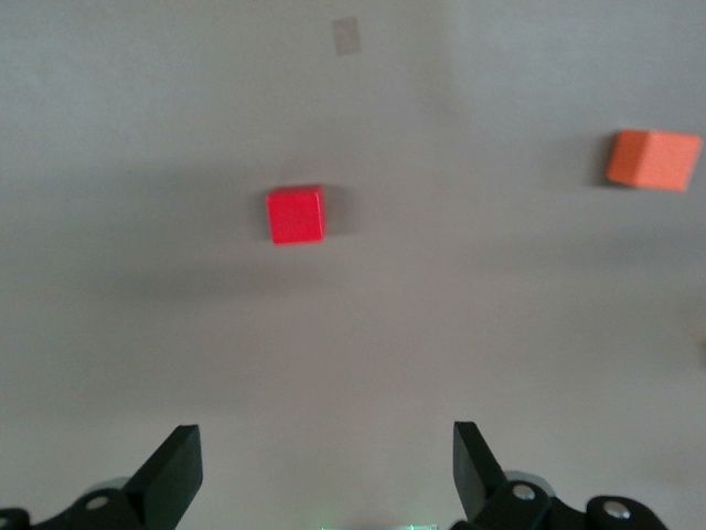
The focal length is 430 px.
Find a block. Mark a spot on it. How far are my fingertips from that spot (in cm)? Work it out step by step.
Where the fingertips would meet: at (329, 431), depth ≈ 16.4 cm
Block: at (648, 159), depth ≈ 39.0 cm
Ahead = object depth − fingertip depth = 39.0 − 16.4 = 22.6 cm
Right of the fingertips ≈ 27.9 cm
Down from the fingertips ≈ -16.4 cm
Distance = √(ahead² + right² + down²) = √(22.6² + 27.9² + (-16.4)²) = 39.5 cm
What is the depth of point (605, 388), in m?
0.536
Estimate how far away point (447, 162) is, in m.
0.433
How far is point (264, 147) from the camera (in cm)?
42.4
